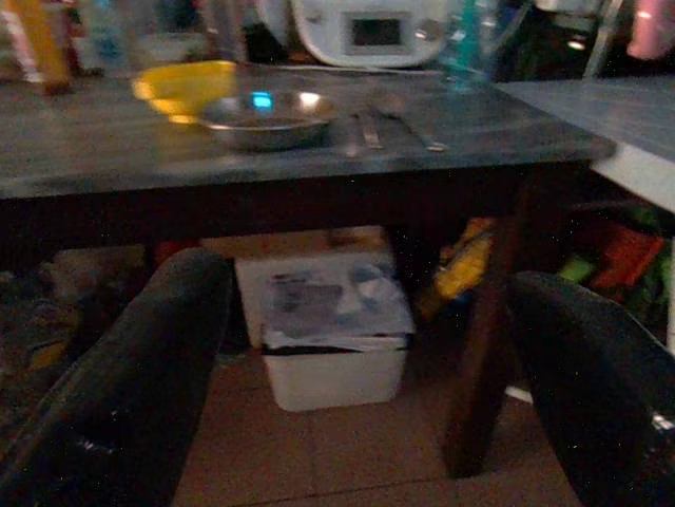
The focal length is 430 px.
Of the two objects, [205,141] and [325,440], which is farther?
[325,440]

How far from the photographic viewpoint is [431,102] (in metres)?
0.59

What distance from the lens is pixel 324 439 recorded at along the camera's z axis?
916 mm

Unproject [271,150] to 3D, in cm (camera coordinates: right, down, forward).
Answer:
(-7.1, -10.2, 43.6)

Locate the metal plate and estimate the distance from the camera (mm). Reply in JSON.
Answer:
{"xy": [265, 113], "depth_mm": 506}

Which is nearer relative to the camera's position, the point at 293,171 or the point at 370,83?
the point at 293,171

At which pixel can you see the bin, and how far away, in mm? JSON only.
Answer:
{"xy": [331, 339], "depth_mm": 842}

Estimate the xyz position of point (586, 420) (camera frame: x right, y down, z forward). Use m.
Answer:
(0.041, 0.028, 0.070)

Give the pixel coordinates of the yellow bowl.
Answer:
(185, 88)

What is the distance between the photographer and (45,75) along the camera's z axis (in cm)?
64.0

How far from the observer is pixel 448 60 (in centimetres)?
62.4

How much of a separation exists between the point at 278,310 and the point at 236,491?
0.36 metres

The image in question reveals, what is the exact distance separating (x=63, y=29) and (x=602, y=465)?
0.94 metres

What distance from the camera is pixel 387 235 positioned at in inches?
42.18

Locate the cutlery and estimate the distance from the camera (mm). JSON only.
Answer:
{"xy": [370, 132], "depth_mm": 479}

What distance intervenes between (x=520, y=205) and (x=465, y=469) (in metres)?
0.60

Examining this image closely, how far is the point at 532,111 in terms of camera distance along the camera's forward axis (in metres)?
0.55

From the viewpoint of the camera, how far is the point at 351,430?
931 mm

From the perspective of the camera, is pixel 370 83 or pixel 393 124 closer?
pixel 393 124

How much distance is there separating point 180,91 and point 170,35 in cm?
37.0

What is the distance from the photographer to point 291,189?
42.6 centimetres
